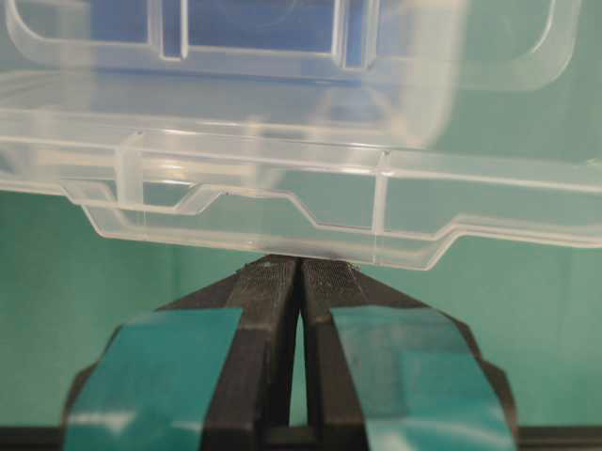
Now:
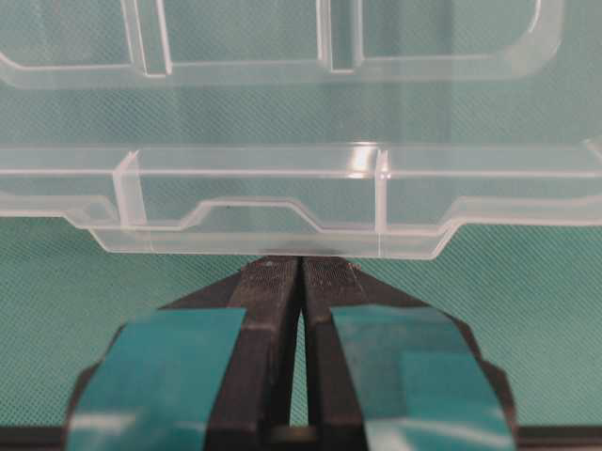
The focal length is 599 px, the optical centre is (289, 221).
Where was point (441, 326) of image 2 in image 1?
on the gripper
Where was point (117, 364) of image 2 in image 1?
on the gripper
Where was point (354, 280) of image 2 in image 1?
on the gripper
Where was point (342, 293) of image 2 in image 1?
on the gripper
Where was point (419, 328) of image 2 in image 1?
on the gripper
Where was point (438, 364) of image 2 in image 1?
on the gripper
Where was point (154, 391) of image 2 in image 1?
on the gripper
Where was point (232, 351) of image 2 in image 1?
on the gripper
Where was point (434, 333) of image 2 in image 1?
on the gripper
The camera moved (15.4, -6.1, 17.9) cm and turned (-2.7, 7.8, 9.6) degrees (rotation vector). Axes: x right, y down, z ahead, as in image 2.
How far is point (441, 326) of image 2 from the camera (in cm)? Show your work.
Match in image 1: it moves with the camera, so can't triangulate
Depth ≈ 8.3 cm
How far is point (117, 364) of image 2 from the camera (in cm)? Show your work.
Match in image 1: it moves with the camera, so can't triangulate
Depth ≈ 7.4 cm
